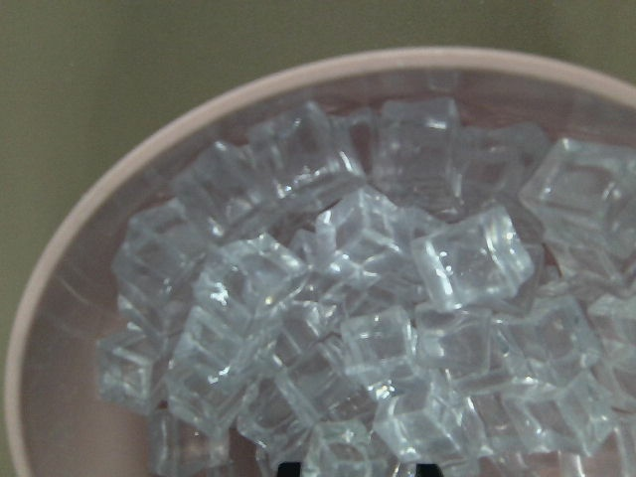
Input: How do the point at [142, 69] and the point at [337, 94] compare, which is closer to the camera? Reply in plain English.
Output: That would be the point at [337, 94].
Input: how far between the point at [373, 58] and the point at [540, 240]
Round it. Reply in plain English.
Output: approx 3 inches
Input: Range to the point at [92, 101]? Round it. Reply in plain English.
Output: Its depth is about 7 inches.
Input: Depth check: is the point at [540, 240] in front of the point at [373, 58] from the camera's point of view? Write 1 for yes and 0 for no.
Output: 0
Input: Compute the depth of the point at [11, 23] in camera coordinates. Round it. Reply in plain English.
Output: About 7 inches.
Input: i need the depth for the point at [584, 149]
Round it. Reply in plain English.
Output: That's 4 inches.
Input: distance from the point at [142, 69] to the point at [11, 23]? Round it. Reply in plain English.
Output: Roughly 2 inches.
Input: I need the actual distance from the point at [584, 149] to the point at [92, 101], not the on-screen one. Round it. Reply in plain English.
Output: That's roughly 7 inches.
